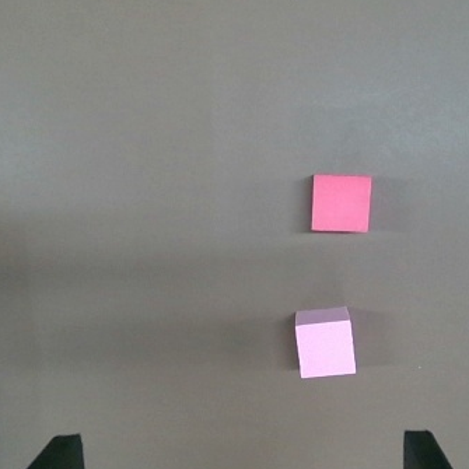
**Splitting the photo down the middle, which half would be wrong to throw away if the pink cube at (325,343) is needed, right or left?**
Right

**Was the camera aimed too far left to have the pink cube at (325,343) centred?**
Yes

